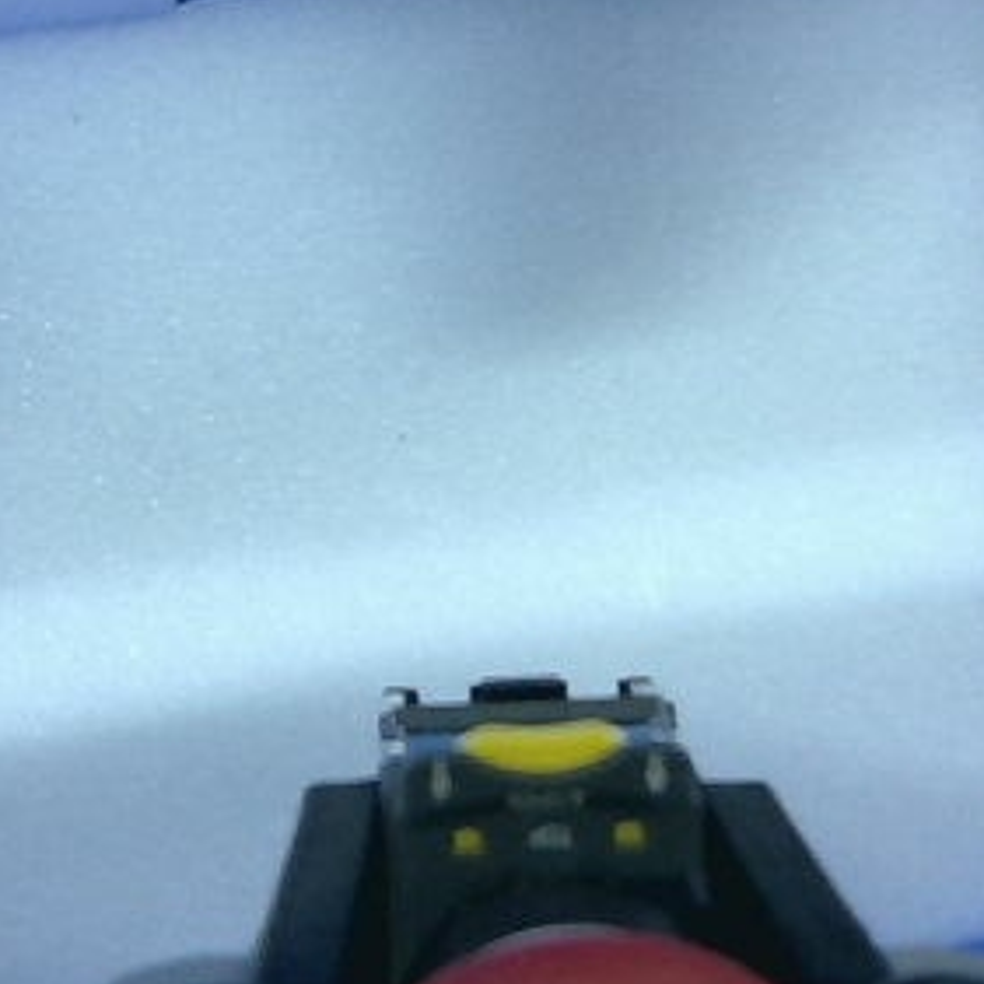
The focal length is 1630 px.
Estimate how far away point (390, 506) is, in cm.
25.4
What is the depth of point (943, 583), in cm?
26.5
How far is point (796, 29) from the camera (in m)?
0.252
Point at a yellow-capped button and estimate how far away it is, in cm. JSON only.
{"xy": [562, 747], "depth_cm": 14.1}
